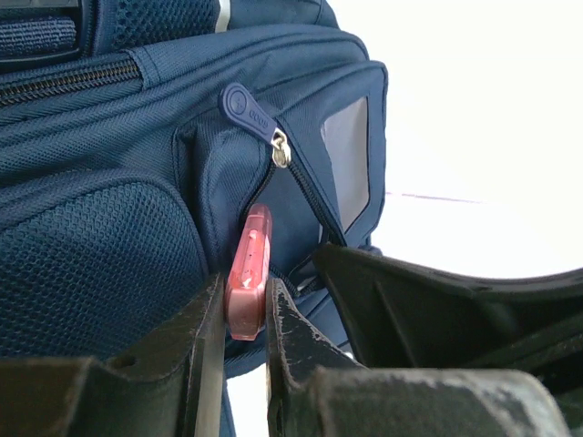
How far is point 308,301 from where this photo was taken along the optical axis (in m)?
0.254

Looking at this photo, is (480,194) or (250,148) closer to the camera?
(250,148)

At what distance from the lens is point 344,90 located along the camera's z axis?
23.1 cm

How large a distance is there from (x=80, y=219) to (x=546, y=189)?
0.573 m

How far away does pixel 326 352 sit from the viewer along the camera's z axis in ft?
0.262

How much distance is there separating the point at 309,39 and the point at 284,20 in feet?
0.056

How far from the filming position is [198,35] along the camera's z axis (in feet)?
0.527

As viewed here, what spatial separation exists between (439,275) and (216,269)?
98 millimetres

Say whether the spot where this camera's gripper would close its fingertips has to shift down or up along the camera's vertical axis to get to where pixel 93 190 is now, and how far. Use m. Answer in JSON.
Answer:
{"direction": "up", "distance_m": 0.033}

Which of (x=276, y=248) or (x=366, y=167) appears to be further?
(x=366, y=167)

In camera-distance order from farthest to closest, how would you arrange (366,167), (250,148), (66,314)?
1. (366,167)
2. (250,148)
3. (66,314)

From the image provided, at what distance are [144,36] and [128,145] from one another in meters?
0.042

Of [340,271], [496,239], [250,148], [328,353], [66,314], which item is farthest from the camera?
[496,239]

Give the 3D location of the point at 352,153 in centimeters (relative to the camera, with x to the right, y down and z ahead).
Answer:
(3.9, -4.2, 25.9)

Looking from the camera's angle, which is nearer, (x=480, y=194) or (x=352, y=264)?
(x=352, y=264)

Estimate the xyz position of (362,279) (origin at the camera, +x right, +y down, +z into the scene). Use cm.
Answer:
(3.3, 3.0, 19.1)

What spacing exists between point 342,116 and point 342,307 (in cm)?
11.2

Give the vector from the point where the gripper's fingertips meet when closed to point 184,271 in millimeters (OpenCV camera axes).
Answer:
(-24, -5, 0)

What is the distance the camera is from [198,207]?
0.155 metres

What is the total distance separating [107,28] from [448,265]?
56.3 centimetres

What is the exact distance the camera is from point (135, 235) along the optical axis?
124 mm

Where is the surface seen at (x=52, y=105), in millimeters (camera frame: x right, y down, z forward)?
(-69, -33, 108)

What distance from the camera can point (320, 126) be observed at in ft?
0.700

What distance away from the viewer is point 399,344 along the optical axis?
0.180m

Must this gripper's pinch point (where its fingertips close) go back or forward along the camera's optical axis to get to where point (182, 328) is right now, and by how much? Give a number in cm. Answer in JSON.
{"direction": "back", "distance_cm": 5.7}

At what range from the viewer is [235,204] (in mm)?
174

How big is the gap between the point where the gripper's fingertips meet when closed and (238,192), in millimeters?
45
